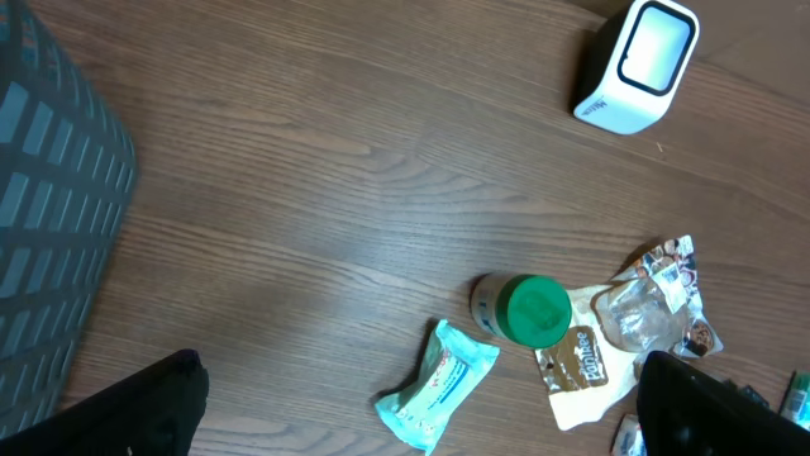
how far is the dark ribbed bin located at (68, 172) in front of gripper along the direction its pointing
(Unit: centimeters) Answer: 16.9 cm
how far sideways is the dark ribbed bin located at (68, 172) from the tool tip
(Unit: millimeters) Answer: left 209 mm
